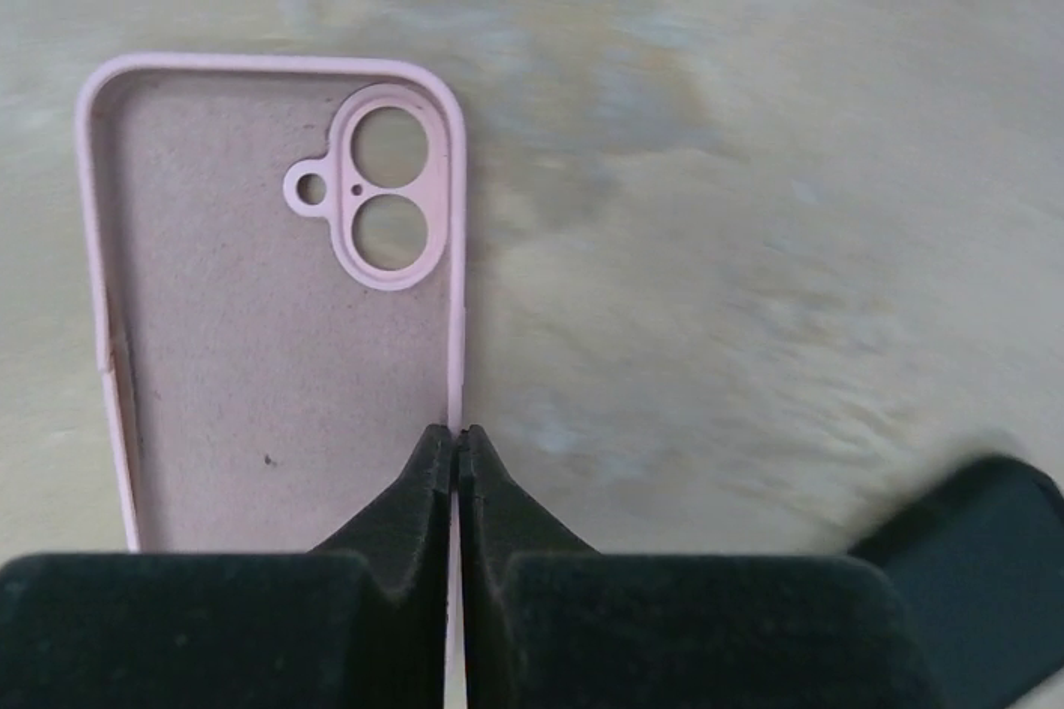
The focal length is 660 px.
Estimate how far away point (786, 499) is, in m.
0.178
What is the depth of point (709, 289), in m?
0.156
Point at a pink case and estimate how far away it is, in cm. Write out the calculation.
Position in the image: (279, 349)
Edge pixels: (94, 302), (462, 302)
Size in the image = 462 − 94 = 368 px
Actual size ≈ 8.0 cm
Distance = focal length × actual size / size in the image = 660 × 8.0 / 368 = 14.3 cm
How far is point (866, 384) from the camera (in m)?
0.170
